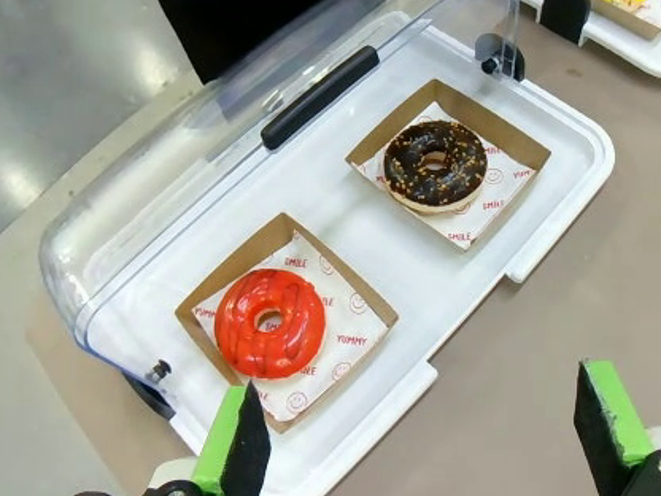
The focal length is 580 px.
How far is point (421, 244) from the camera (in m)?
0.497
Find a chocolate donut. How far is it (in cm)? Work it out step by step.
Pixel: (436, 161)
Edge pixels: (385, 166), (487, 166)
Size in pixels = 487 - 385 = 102 px
True size ≈ 9.0 cm
Depth = focal length · true size / size in pixels = 580 · 9.0 / 102 = 51.2 cm
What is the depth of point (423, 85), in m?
0.552
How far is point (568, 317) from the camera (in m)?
0.469
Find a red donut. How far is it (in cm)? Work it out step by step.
Pixel: (274, 353)
Edge pixels: (263, 377), (275, 271)
Size in pixels = √((275 - 263)² + (377 - 271)²) = 107 px
True size ≈ 8.6 cm
Depth = focal length · true size / size in pixels = 580 · 8.6 / 107 = 46.6 cm
